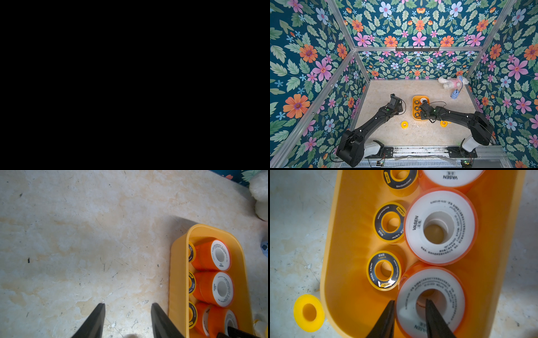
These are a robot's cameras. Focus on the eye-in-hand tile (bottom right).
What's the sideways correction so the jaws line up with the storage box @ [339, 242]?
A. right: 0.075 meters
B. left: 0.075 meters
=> B
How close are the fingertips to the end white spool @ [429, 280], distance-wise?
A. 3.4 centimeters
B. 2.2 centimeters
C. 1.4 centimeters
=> A
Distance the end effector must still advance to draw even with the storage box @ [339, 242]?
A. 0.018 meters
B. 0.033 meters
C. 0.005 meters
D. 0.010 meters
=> B
